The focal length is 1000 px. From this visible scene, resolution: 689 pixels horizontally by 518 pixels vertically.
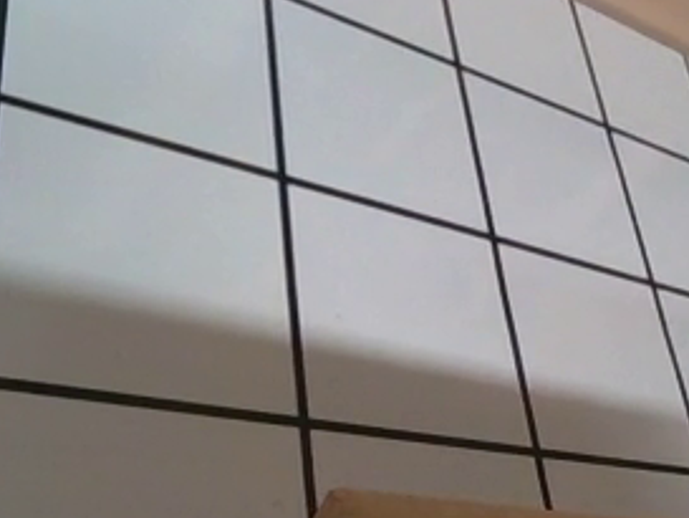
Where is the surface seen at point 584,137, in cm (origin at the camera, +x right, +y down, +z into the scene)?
(12.4, -6.3, 51.1)

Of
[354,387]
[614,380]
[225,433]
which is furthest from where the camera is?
[614,380]

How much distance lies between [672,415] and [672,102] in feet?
0.766

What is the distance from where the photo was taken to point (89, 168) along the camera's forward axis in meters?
0.340

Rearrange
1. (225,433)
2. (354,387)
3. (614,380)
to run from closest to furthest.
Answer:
(225,433) < (354,387) < (614,380)

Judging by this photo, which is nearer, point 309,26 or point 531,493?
point 531,493

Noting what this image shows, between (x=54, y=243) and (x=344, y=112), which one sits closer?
(x=54, y=243)

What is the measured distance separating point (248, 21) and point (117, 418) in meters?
0.189

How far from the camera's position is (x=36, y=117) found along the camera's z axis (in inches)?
13.44

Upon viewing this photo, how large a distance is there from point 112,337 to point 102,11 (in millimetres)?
133

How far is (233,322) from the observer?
0.336m

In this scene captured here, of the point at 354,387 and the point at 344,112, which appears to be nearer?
the point at 354,387

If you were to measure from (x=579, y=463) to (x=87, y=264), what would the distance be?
0.196 metres

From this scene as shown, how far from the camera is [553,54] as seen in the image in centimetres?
53.8

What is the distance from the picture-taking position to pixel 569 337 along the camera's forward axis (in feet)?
1.378

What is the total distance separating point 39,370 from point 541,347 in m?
0.201

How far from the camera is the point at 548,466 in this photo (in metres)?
0.373

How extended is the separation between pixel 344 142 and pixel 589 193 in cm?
14.2

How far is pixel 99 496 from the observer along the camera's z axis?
0.925 feet

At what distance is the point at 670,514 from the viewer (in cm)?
39.3

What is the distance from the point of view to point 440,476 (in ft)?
1.129

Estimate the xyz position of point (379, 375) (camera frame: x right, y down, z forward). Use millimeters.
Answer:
(13, 41, 355)

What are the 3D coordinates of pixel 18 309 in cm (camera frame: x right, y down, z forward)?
(-9.1, 1.5, 30.1)
